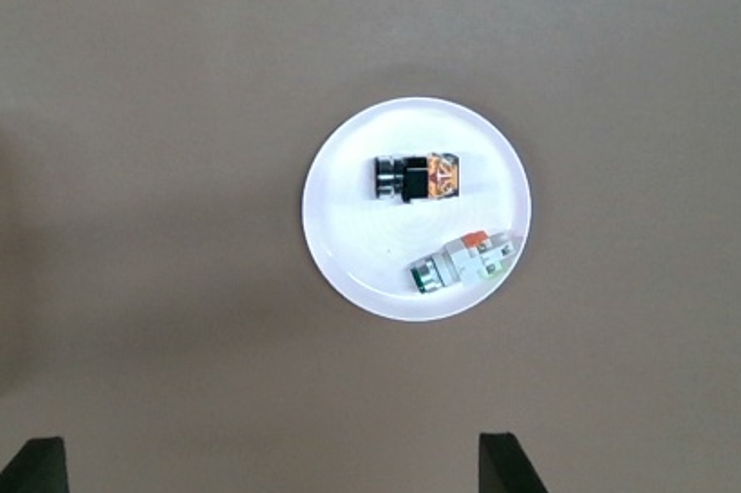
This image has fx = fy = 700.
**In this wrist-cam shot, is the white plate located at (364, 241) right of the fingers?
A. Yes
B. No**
A. Yes

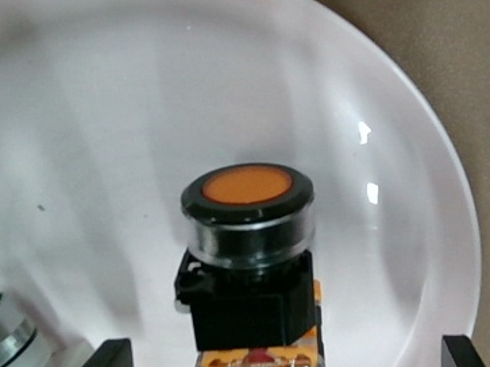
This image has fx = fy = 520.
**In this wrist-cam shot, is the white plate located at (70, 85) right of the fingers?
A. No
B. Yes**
A. No

